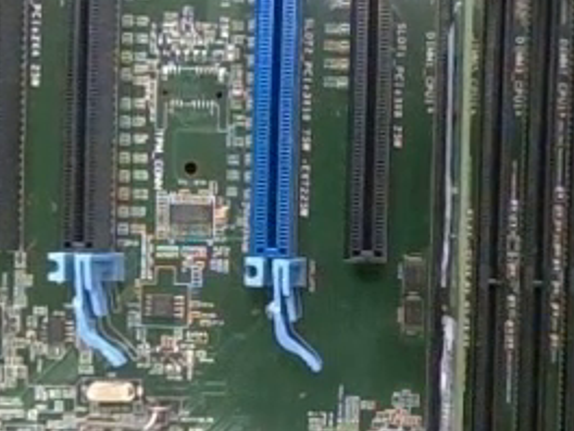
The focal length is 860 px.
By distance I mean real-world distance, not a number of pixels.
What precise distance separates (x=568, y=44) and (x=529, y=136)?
2.3 centimetres

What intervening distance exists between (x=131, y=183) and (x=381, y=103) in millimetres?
59

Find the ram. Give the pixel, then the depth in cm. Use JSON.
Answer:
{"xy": [468, 192], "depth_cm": 18.5}

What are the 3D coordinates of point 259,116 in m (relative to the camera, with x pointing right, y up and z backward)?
(-0.005, 0.021, -0.190)

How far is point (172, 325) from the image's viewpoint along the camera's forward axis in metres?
0.198

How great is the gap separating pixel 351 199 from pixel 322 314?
0.088ft

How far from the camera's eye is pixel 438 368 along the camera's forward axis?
0.188 metres

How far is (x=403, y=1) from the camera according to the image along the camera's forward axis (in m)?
0.196

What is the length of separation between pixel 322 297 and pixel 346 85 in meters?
0.048

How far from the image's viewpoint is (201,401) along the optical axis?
19.6 cm

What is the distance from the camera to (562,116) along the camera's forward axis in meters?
0.189

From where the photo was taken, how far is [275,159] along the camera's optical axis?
191 millimetres

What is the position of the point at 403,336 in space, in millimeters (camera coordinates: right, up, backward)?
(26, -27, -192)

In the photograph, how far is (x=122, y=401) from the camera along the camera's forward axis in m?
0.197

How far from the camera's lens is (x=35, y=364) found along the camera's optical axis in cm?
20.1
